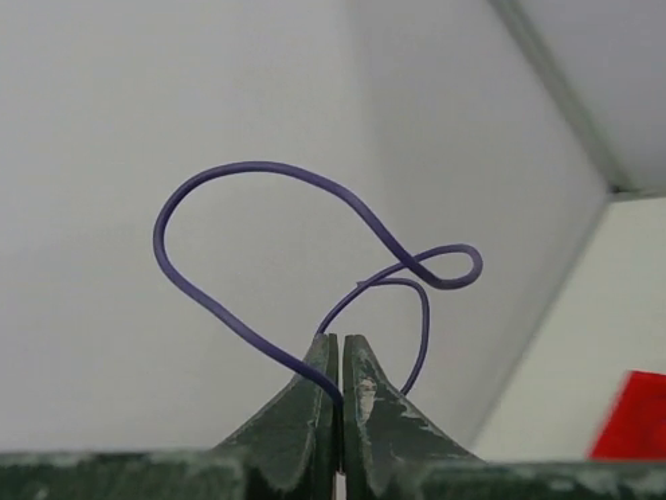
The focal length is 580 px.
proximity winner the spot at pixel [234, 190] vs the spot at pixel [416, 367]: the spot at pixel [234, 190]
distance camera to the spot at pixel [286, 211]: 71 cm
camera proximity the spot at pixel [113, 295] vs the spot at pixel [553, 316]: the spot at pixel [113, 295]
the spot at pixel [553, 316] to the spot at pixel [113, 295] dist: 67 cm
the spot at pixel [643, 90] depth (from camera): 91 cm
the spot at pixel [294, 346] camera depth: 71 cm
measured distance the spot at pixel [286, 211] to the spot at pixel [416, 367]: 28 cm
